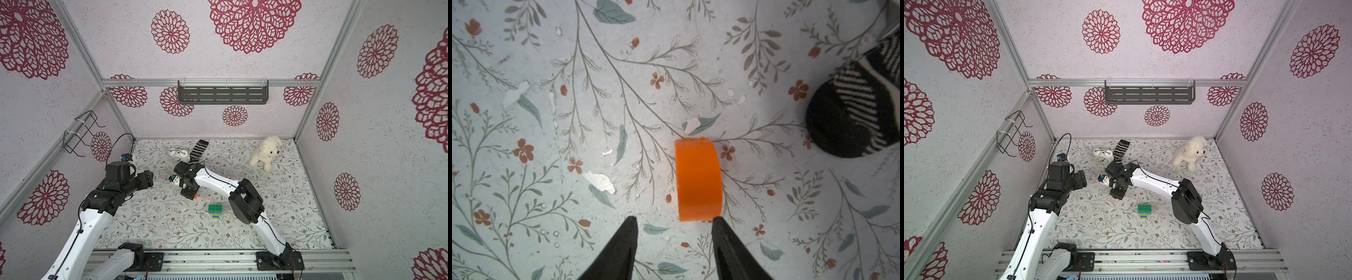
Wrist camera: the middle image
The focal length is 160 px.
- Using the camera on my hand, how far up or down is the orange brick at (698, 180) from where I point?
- Shift 1.2 centimeters up to line up.
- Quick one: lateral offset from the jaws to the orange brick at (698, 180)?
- Roughly 1.7 centimeters right for the orange brick at (698, 180).
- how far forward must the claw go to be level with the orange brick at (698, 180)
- 2.5 centimeters forward.
